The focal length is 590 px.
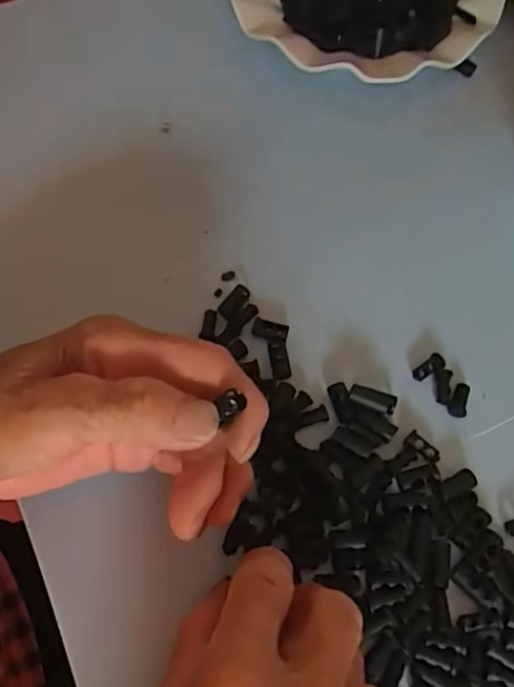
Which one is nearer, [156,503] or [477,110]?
[156,503]

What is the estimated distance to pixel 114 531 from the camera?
0.998ft

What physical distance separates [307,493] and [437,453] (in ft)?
0.203

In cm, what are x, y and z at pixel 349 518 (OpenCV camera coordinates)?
(4.0, 7.6, 25.9)

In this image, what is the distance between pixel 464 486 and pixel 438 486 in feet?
0.035

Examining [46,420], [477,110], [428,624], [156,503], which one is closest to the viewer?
[46,420]

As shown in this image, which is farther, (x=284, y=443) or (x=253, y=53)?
(x=253, y=53)

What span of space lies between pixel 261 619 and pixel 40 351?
11.4 centimetres

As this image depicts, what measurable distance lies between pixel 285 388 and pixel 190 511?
0.309 feet

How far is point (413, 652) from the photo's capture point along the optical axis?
23.5 centimetres

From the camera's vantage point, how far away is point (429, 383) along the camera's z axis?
0.289m

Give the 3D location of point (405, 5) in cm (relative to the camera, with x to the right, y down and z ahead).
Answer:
(9.8, -22.3, 38.8)

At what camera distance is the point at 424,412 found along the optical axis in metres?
0.286

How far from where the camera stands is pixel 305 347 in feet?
0.962

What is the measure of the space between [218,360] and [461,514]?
13.1 cm

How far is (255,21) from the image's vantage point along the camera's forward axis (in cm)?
37.5

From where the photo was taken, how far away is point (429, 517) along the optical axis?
257mm

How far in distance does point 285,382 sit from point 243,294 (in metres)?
0.053

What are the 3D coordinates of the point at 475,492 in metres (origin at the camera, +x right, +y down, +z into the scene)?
(0.094, 0.065, 0.263)

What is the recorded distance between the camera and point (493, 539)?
25.2cm

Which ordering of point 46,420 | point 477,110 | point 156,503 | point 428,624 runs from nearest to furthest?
point 46,420 → point 428,624 → point 156,503 → point 477,110

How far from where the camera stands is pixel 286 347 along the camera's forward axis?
0.957ft

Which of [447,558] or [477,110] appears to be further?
[477,110]
